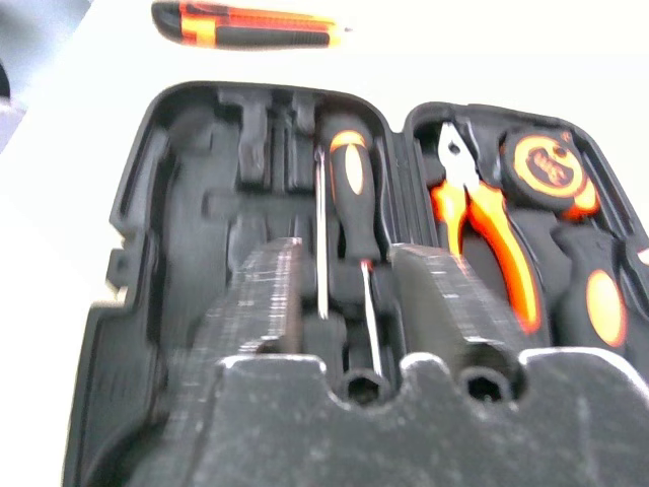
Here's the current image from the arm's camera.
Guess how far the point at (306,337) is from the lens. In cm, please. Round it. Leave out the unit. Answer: 16
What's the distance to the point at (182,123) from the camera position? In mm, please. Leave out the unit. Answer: 224
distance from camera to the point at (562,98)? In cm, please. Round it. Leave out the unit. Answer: 31
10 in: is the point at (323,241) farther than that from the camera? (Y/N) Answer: N
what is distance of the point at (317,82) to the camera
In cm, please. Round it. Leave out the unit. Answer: 28
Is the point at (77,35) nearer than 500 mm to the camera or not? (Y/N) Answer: Y
